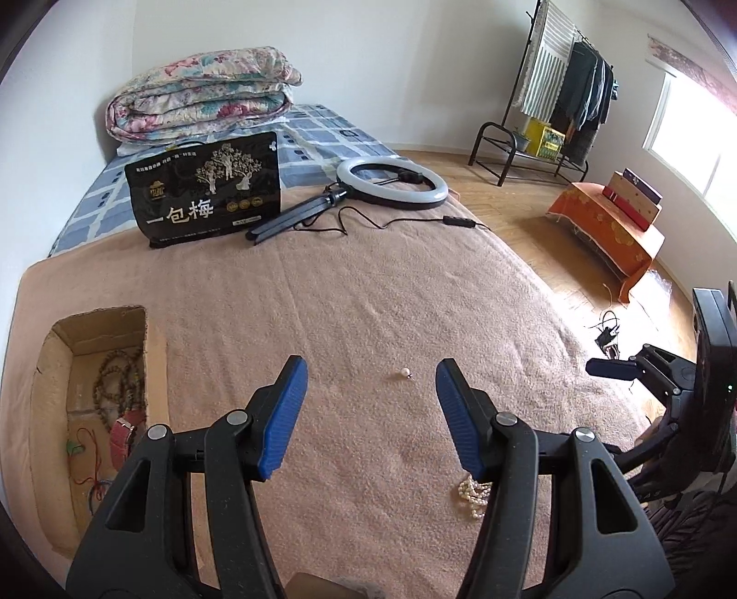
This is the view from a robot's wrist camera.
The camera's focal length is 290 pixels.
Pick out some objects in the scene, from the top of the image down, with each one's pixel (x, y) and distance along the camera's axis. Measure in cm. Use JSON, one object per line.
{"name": "folded floral quilt", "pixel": [207, 93], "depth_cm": 68.4}
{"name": "ring light", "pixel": [348, 184], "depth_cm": 53.1}
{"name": "black snack bag", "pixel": [190, 192], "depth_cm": 33.3}

